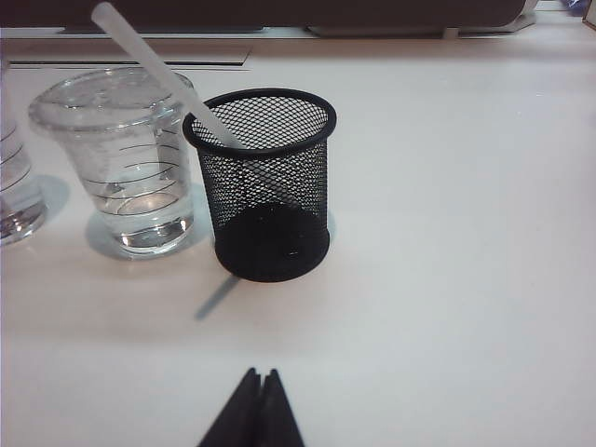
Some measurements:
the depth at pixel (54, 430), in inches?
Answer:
8.1 in
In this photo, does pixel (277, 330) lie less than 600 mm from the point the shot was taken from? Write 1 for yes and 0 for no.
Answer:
1
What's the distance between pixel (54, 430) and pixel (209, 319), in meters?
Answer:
0.092 m
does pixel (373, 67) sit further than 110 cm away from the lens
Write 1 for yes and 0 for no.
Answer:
0
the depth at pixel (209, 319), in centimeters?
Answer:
25.6 cm
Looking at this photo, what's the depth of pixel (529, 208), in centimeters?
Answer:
33.8 cm
